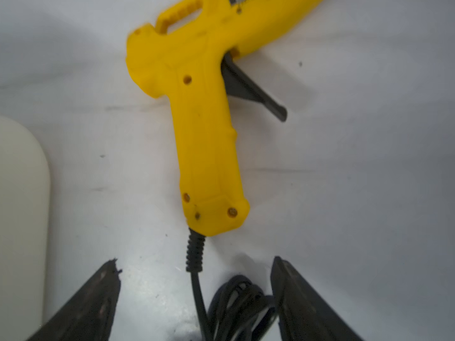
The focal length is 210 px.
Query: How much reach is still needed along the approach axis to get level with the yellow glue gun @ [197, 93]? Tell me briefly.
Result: Close to 0.044 meters.
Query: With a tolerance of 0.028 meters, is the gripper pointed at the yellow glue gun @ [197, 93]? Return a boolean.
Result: False
